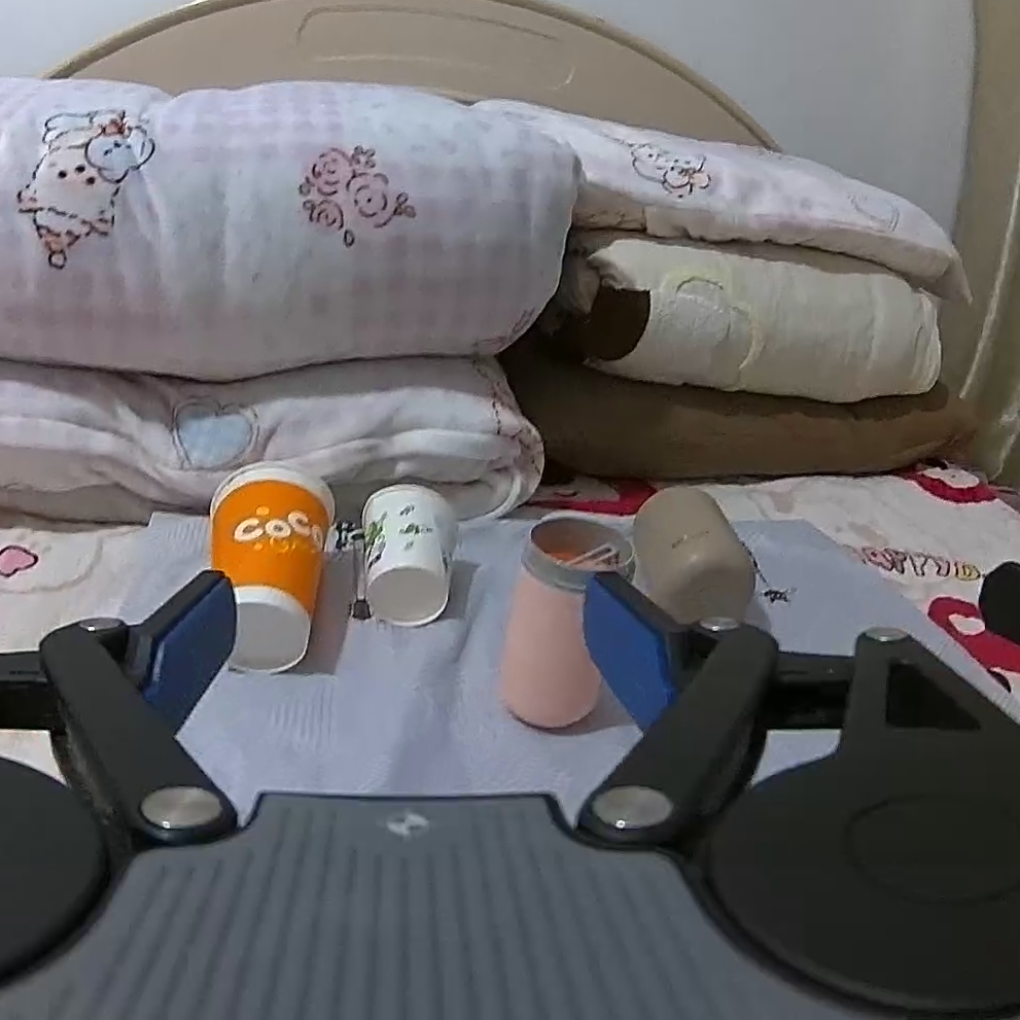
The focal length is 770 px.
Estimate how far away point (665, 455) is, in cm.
75.7
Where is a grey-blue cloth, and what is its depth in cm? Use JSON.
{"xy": [389, 711], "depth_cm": 41.2}
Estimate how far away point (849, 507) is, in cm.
74.2
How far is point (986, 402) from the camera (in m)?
1.135
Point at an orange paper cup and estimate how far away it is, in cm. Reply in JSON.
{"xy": [269, 511], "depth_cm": 48.4}
